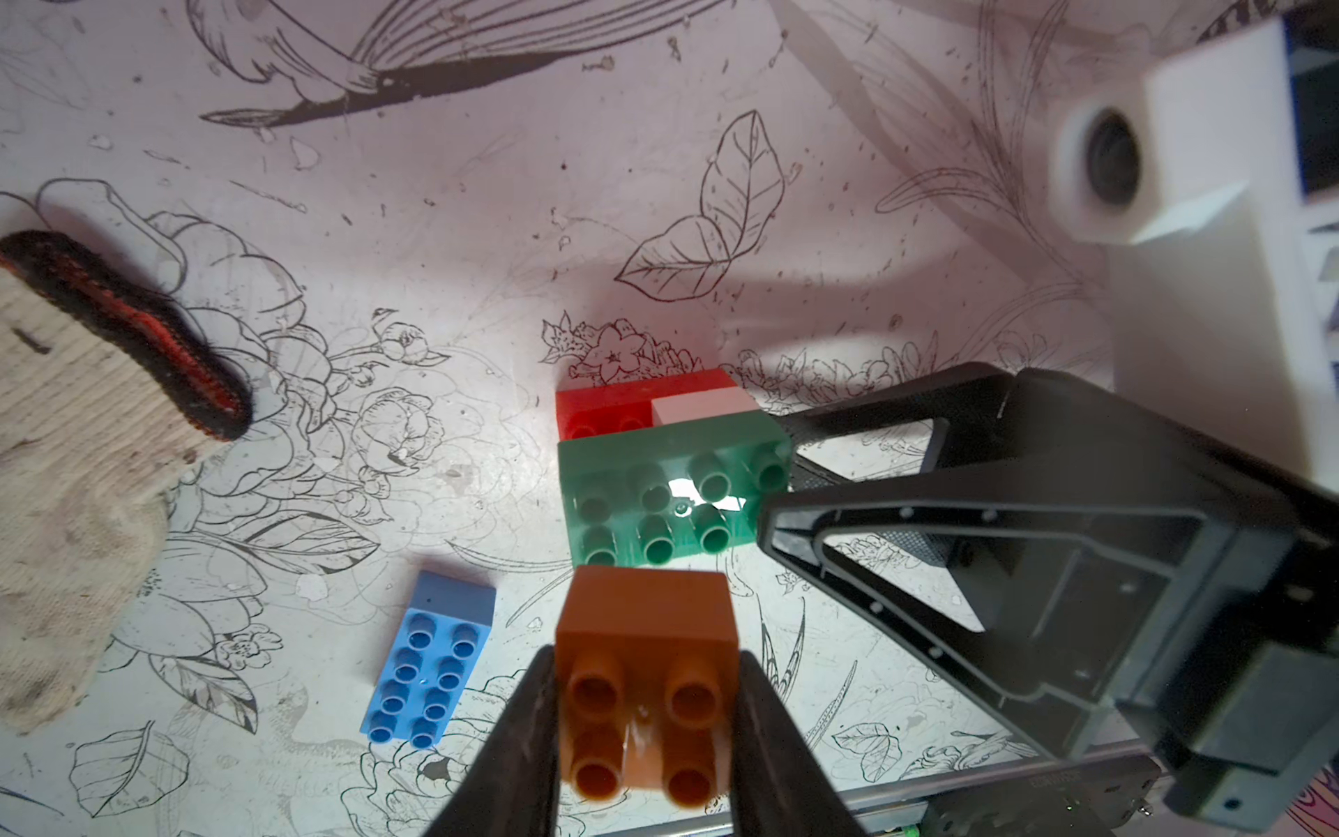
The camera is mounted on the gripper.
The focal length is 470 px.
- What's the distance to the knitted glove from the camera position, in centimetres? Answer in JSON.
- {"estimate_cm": 13.9}
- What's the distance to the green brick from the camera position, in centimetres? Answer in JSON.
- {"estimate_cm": 12.3}
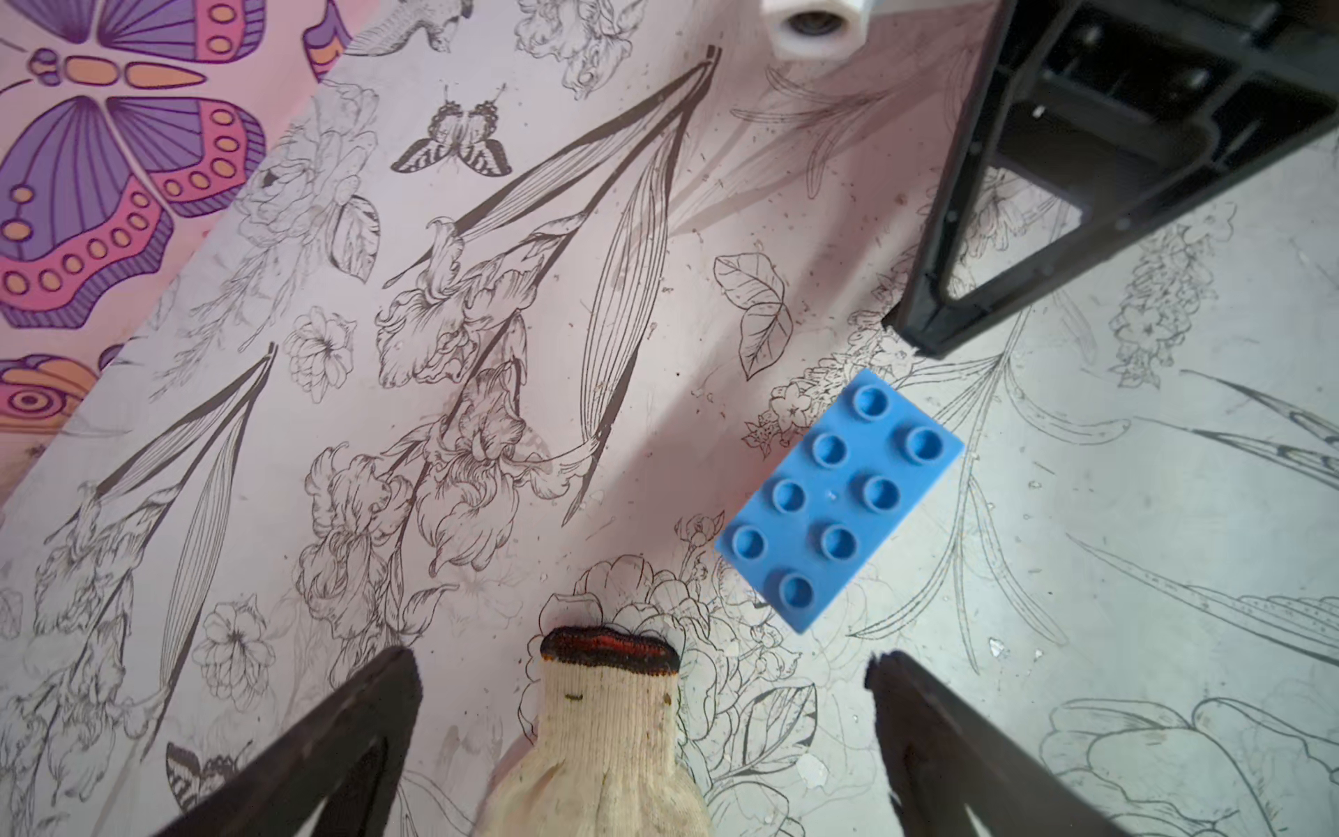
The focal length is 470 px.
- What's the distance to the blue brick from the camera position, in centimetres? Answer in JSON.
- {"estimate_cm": 12.6}
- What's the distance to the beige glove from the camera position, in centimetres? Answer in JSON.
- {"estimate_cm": 21.1}
